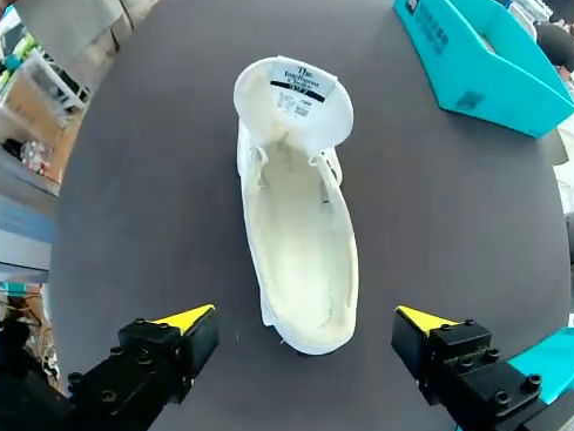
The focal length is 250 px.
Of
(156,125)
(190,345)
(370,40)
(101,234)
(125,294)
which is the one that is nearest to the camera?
(190,345)

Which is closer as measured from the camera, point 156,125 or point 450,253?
point 450,253

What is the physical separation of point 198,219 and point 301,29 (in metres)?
0.378

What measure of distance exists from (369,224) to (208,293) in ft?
0.644

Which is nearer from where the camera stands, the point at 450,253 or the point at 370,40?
the point at 450,253

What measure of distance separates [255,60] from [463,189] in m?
0.371

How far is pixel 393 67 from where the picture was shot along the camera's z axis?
1.100 ft

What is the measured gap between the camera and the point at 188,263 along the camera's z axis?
10.37 inches

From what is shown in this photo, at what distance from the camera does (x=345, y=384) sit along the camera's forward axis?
225 millimetres

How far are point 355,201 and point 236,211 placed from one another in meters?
0.136

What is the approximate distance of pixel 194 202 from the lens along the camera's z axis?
281 millimetres

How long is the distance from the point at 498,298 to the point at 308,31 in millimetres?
542

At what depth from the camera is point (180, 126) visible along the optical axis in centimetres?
31.1

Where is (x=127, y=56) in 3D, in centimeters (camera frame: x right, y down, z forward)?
(-35.7, -34.5, 37.2)

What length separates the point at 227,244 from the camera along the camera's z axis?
0.268 metres

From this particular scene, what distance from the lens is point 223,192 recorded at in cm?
28.4

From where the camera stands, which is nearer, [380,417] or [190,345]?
[190,345]

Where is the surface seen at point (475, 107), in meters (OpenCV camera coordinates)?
(0.299, -0.178, 0.283)

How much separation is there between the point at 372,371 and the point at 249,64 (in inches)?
18.16

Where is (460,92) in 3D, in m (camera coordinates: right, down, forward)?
(0.252, -0.186, 0.265)

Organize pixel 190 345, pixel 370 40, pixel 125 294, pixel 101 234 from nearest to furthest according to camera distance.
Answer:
pixel 190 345
pixel 125 294
pixel 101 234
pixel 370 40

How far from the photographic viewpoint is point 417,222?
0.269 meters

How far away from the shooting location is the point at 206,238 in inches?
10.63
